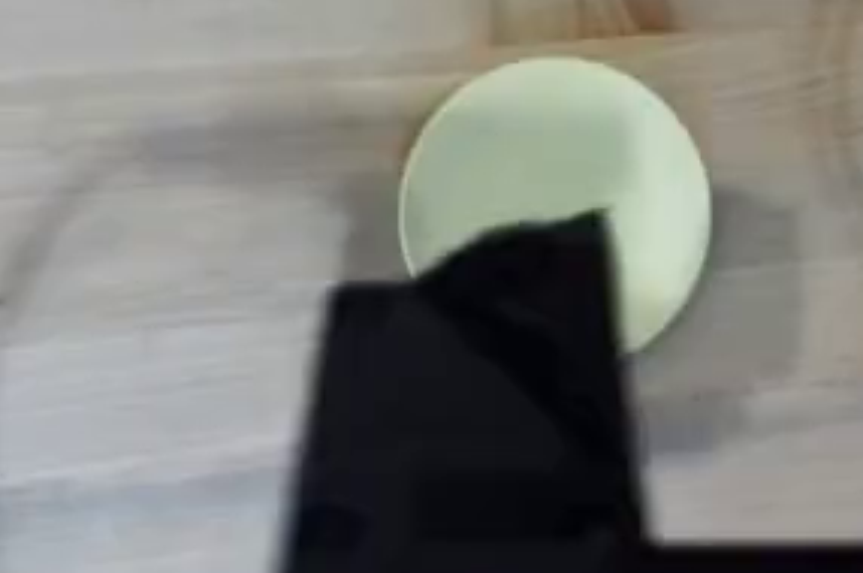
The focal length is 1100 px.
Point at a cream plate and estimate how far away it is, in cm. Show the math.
Pixel: (553, 179)
Edges: (417, 136), (709, 240)
Size in pixels = sqrt((709 - 417)^2 + (240 - 136)^2) = 310 px
Actual size ≈ 11.5 cm
Depth = focal length * actual size / size in pixels = 1100 * 11.5 / 310 = 40.8 cm
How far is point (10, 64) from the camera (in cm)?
38.0
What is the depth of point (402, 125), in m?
0.402
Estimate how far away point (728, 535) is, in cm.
41.4
